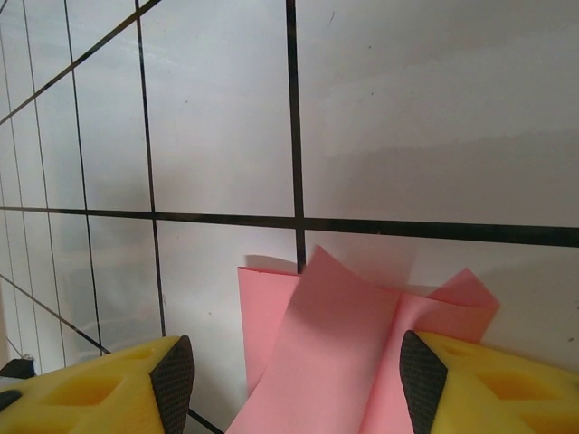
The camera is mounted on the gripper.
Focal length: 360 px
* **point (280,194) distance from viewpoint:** 122 millimetres
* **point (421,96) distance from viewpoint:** 86 millimetres
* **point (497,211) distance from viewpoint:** 78 millimetres
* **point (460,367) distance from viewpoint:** 70 millimetres
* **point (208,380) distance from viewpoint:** 165 millimetres
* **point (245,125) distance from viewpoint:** 130 millimetres
